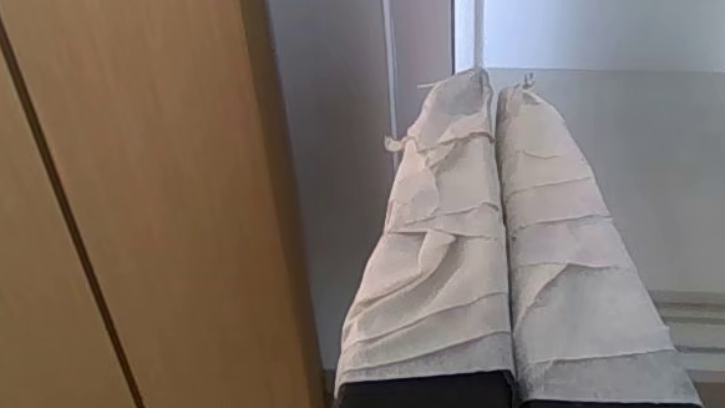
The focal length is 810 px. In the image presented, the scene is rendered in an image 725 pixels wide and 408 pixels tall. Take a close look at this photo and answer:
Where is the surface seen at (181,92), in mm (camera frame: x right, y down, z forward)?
(-106, -66, 480)

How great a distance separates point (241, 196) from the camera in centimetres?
52.0

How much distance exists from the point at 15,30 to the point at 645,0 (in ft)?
2.87

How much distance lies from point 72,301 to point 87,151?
12.9cm

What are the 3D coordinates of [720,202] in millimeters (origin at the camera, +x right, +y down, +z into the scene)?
(433, -2, 952)

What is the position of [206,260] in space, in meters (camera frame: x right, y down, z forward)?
(-0.104, 0.037, 0.556)

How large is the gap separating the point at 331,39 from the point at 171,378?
282 millimetres

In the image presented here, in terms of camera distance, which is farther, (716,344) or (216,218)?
(716,344)

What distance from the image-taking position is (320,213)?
0.70 m

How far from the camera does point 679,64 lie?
114.0 cm

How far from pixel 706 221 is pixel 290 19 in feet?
1.97

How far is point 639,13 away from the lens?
1099mm

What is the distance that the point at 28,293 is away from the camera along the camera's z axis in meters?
0.58

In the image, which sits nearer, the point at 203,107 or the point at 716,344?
the point at 203,107

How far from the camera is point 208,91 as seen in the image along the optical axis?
47.9 centimetres

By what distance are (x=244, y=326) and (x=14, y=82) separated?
8.90 inches

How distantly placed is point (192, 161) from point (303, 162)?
6.39 inches

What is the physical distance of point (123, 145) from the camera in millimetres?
505

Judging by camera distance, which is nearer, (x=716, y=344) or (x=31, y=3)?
(x=31, y=3)

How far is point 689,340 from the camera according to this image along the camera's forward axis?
826 millimetres

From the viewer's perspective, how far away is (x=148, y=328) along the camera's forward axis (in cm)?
59.9
